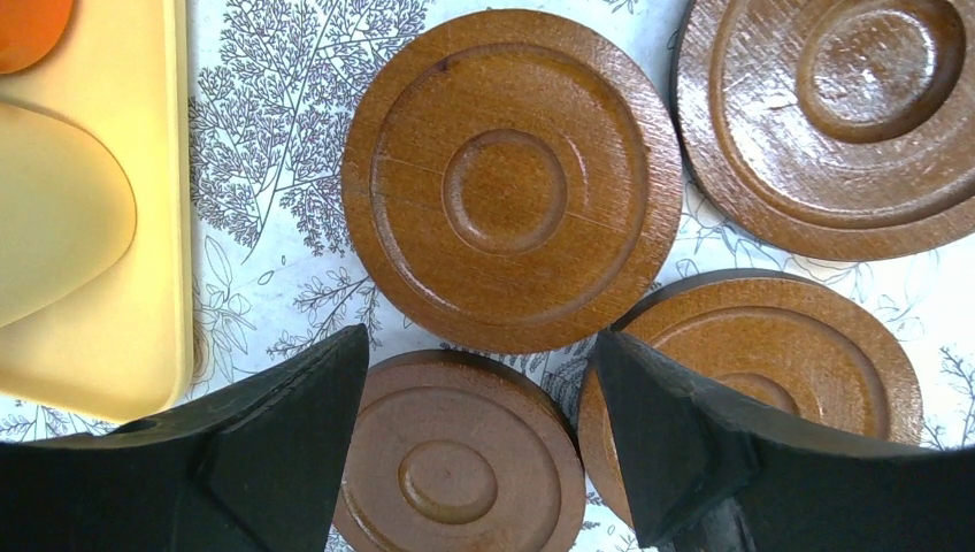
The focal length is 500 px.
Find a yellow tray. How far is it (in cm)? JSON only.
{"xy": [96, 355], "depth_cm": 21.2}
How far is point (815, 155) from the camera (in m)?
0.142
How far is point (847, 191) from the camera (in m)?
0.143
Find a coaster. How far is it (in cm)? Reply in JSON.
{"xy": [513, 184], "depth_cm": 16.3}
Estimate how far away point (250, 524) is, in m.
0.078
